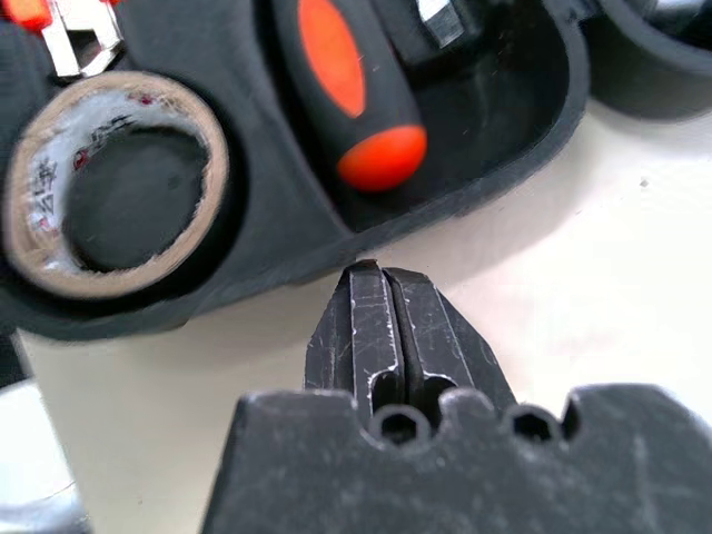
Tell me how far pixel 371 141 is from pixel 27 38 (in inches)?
3.72

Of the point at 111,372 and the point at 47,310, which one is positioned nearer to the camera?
the point at 47,310

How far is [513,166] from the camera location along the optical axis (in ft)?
0.31

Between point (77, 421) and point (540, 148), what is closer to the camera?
point (540, 148)

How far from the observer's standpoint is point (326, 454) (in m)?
0.04

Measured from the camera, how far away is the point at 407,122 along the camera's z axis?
104mm

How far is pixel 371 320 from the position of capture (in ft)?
0.24

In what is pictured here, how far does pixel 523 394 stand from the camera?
0.11m

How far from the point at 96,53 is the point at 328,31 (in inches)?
2.46

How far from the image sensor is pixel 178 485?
0.11 m

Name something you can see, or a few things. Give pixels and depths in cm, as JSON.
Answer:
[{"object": "tape roll", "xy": [112, 189], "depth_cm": 11.5}]

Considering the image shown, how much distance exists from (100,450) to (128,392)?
0.054 feet

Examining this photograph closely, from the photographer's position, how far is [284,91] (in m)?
0.11

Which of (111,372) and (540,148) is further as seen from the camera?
(111,372)

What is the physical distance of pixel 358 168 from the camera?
0.350ft

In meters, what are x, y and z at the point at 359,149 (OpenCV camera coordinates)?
(0.002, -0.027, 0.104)

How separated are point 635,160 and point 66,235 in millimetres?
153

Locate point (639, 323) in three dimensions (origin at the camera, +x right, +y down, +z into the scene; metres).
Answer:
(0.075, 0.016, 0.115)
